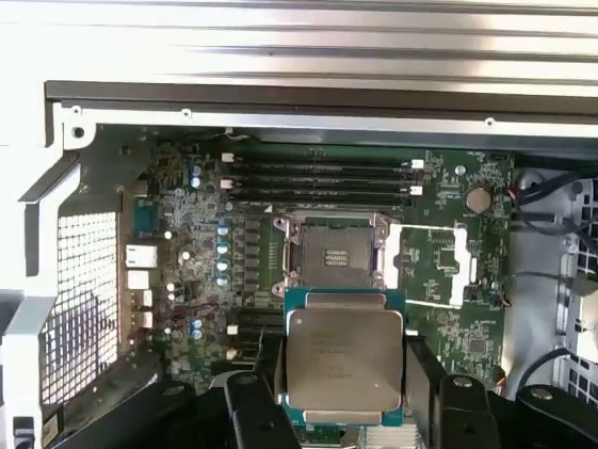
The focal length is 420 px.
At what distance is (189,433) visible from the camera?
0.330 ft

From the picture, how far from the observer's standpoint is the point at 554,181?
13.88 inches

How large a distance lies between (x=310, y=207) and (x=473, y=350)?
184 millimetres

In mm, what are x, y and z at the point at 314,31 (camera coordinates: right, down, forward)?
(7, -86, 185)

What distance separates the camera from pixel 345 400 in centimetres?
15.6

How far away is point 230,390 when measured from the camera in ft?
0.356

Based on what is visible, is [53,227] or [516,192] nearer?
[53,227]

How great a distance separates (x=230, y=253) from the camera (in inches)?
13.70

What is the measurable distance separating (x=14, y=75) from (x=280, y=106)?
0.121 m

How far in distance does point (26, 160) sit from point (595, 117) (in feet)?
0.869

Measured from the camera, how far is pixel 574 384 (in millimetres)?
352

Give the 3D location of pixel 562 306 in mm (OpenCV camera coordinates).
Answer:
(232, 72, 362)

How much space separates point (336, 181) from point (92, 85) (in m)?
0.197

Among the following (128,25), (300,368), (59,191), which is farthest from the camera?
(59,191)

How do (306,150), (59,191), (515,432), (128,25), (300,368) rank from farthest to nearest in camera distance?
(306,150) > (59,191) > (128,25) > (300,368) > (515,432)

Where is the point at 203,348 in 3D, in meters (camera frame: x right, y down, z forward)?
(-0.080, 0.104, 0.356)

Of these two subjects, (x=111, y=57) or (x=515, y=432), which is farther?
(x=111, y=57)

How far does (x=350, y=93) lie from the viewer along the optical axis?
0.189 metres

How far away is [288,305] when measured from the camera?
0.165 metres

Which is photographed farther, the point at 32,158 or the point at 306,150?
the point at 306,150

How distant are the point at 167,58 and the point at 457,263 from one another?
0.244 m

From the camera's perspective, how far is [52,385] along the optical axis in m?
0.222

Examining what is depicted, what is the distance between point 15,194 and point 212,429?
0.162 meters
